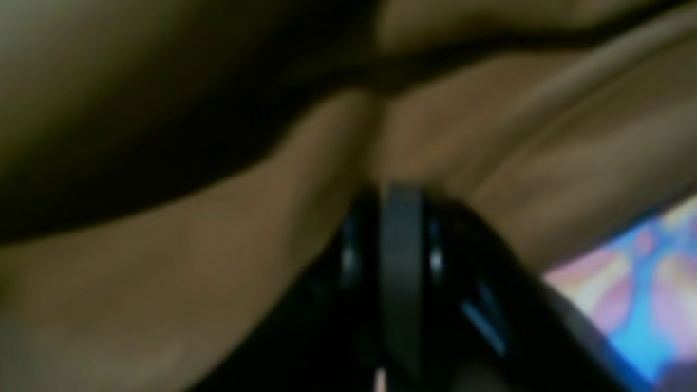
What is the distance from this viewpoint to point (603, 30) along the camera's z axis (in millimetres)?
102

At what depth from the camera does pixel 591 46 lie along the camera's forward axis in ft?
0.34

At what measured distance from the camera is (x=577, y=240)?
0.10 meters

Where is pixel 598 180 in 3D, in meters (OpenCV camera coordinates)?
(0.048, -0.003, 0.095)

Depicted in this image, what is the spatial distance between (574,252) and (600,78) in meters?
0.03

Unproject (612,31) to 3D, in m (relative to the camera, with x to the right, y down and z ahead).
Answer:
(0.053, -0.033, 0.101)

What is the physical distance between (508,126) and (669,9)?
3.7 centimetres

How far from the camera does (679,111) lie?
0.09m

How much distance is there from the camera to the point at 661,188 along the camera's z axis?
0.09m

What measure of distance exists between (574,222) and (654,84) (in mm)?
30

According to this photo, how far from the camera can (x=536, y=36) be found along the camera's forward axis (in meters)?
0.11

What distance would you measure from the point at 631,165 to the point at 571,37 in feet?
0.10

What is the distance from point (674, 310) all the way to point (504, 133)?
0.157 ft

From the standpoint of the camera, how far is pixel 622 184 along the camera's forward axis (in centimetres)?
9.3

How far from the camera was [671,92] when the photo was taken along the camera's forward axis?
3.65 inches

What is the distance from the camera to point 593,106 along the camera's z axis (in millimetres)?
99

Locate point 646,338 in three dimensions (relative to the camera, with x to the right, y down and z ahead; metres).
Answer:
(0.057, 0.027, 0.092)
